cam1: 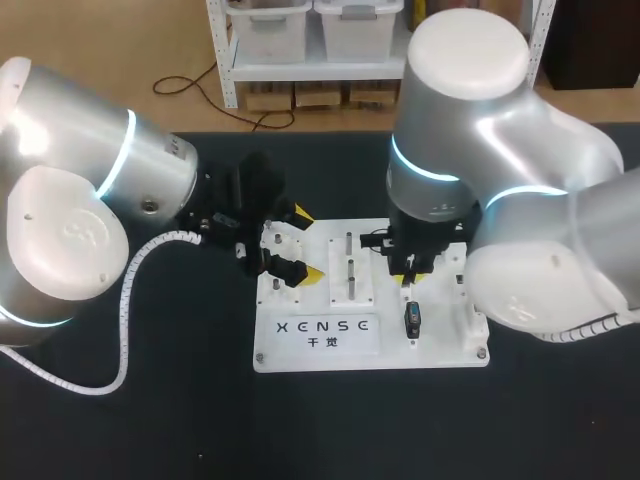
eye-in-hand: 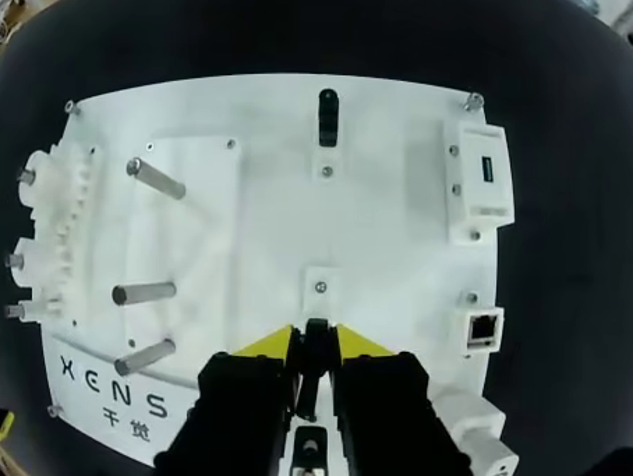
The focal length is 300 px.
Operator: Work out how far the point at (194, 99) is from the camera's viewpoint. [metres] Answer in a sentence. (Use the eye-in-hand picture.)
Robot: The z-distance from the camera to the point at (194, 99) is 0.151m.
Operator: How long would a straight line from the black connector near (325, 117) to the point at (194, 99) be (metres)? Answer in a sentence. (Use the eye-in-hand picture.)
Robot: The actual distance between the black connector near (325, 117) and the point at (194, 99) is close to 0.094m.
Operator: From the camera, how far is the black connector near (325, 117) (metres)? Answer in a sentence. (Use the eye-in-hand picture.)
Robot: Relative to the camera, the black connector near (325, 117) sits at a depth of 0.109m.
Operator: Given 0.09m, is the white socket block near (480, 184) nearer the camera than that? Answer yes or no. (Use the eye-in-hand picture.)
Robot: No
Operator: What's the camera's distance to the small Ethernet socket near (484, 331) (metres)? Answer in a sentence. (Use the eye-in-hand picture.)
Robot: From where the picture was taken, the small Ethernet socket near (484, 331) is about 0.117m away.
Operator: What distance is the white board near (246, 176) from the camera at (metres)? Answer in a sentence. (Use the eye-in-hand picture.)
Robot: Relative to the camera, the white board near (246, 176) sits at a depth of 0.145m.
